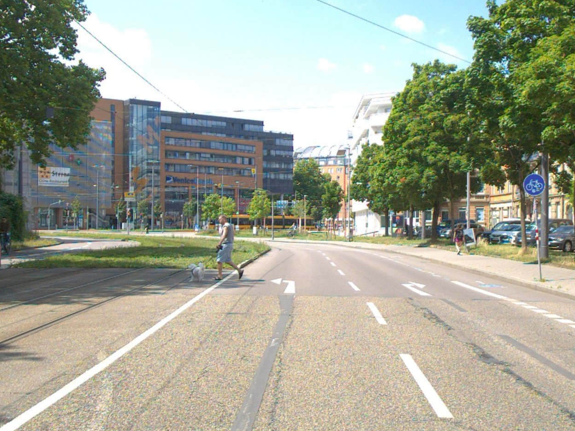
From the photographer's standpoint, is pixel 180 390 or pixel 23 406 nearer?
pixel 23 406

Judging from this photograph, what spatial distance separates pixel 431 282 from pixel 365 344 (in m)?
11.9

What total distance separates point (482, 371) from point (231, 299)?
773 cm

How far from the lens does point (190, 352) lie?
9.05 meters

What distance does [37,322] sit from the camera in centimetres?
1161

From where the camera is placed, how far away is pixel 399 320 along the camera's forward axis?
12.2 m

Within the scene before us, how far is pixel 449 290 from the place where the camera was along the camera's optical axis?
61.2 feet

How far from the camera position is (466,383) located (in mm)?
7457

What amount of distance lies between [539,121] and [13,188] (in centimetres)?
4343

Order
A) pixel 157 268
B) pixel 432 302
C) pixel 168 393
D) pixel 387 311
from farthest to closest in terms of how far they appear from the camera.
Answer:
pixel 157 268 → pixel 432 302 → pixel 387 311 → pixel 168 393

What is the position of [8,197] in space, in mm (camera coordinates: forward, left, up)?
(53731, 19867, 1252)

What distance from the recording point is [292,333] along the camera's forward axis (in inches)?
417

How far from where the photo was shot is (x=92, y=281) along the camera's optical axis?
19294 mm

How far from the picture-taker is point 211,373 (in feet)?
25.6

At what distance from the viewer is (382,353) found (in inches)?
358

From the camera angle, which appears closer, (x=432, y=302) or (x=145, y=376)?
(x=145, y=376)

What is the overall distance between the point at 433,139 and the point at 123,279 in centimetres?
3246

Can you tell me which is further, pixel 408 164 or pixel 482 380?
pixel 408 164

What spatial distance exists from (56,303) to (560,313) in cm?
953

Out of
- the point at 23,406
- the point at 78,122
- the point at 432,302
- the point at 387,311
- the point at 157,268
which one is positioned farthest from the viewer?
the point at 78,122

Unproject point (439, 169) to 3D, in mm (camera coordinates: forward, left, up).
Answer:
(47583, -9779, 2834)

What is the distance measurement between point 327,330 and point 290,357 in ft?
7.44

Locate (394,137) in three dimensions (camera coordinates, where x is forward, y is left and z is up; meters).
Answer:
(52.16, -7.54, 5.23)
